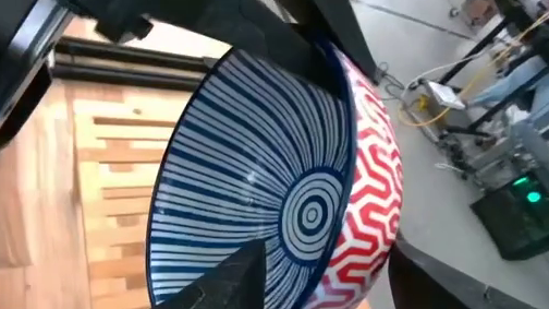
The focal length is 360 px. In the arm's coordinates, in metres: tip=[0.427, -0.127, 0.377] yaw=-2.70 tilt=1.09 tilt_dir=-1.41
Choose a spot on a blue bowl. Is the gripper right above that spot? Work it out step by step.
Blue bowl: at (255, 175)
Spot straight below the gripper: (331, 254)
Error right in the image ≈ -0.014 m
Error up in the image ≈ 0.057 m
Image right, in the arm's axes = (cos(yaw), sin(yaw)) = (cos(-2.70), sin(-2.70)) = (-0.904, -0.427)
Image up, in the arm's axes = (-sin(yaw), cos(yaw)) = (0.427, -0.904)
Move = error right × image right + error up × image up = -0.014 × (-0.904, -0.427) + 0.057 × (0.427, -0.904) = (0.037, -0.046) m
New position = tip + move = (0.427, -0.127) + (0.037, -0.046) = (0.464, -0.173) m
Distance to move = √(0.037² + (-0.046)²) = 0.059 m
Lined up (within 0.02 m)? 0.059 ≥ 0.02, so no
